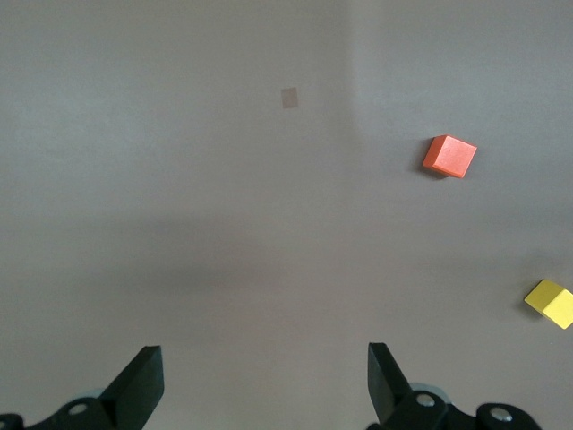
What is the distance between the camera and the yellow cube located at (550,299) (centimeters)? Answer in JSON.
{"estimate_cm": 54.5}
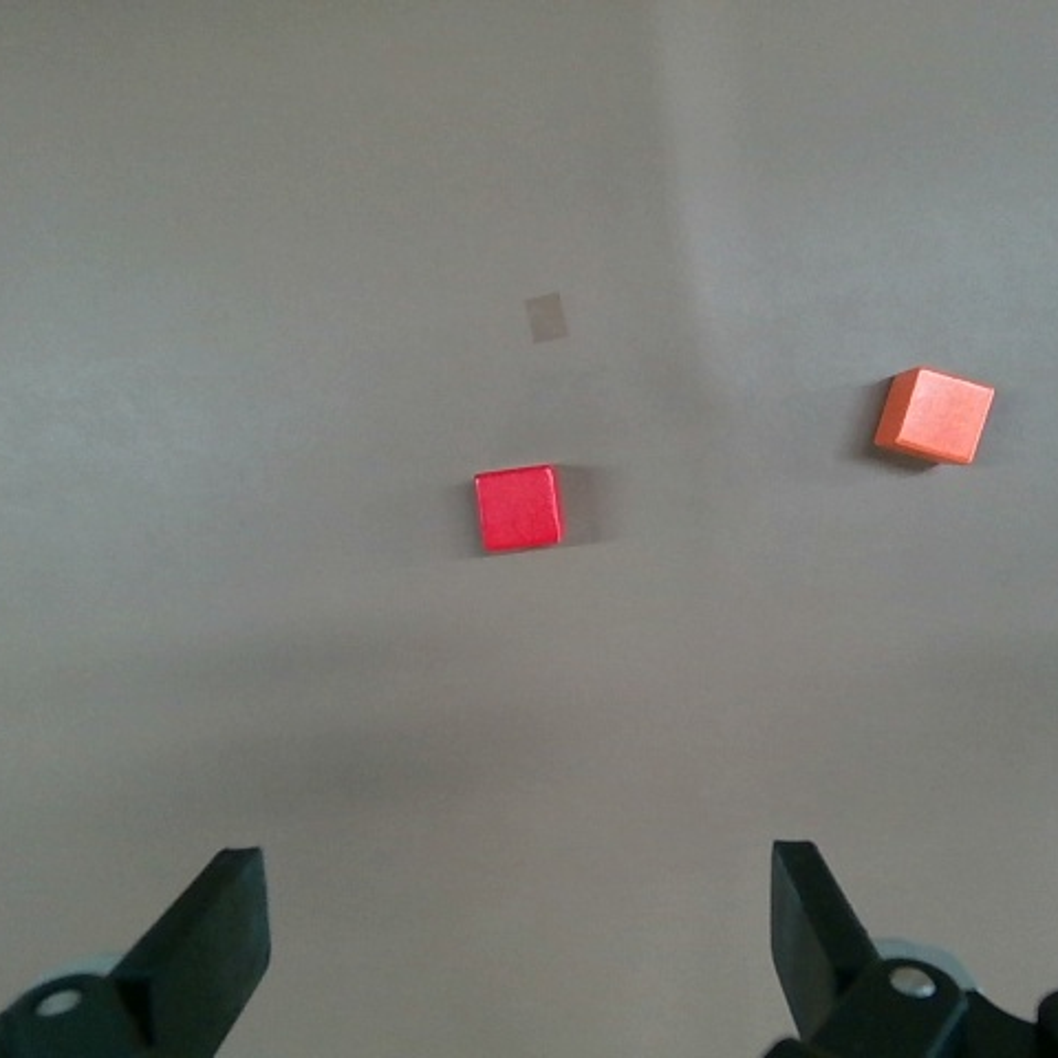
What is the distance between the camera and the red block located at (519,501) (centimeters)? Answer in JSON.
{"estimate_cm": 53.5}
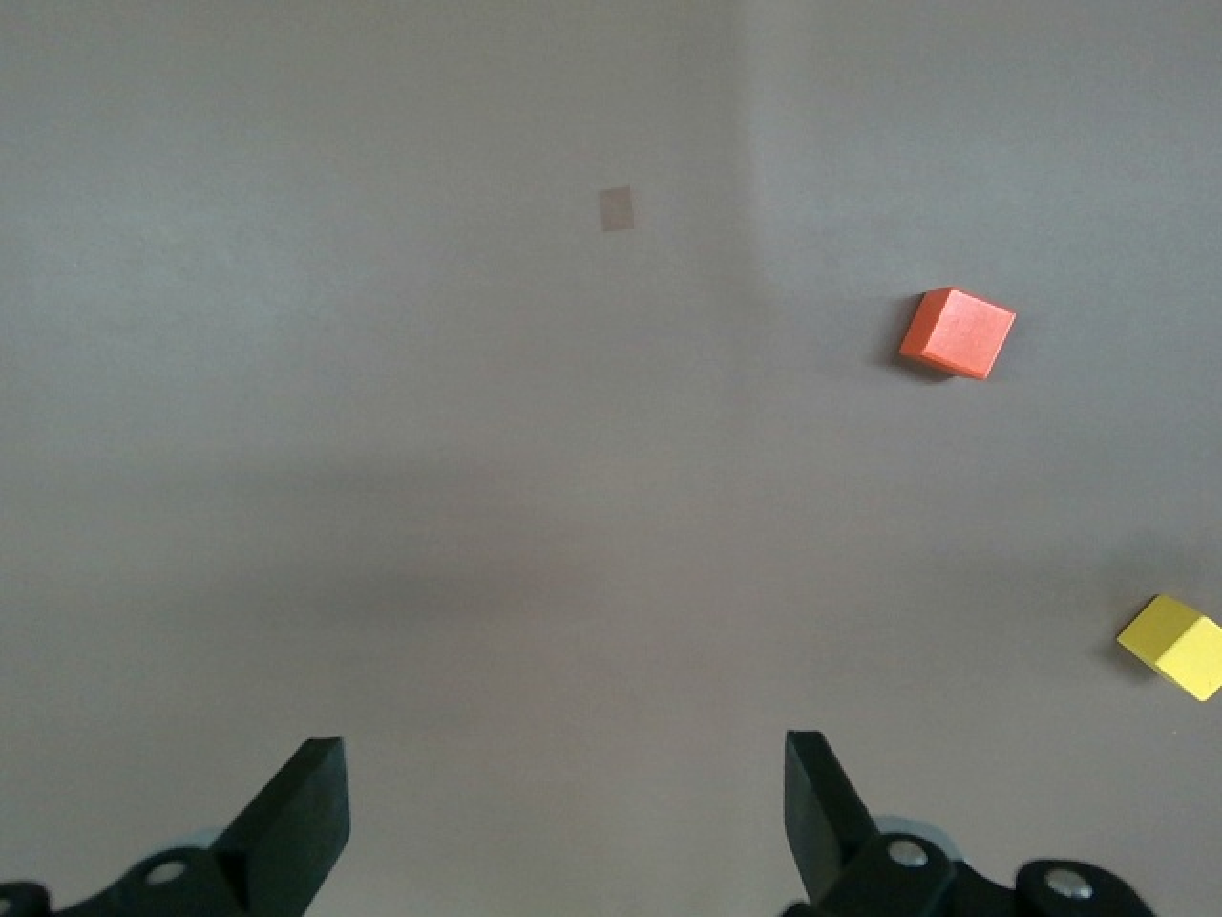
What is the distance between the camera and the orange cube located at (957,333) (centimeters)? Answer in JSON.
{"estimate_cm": 49.9}
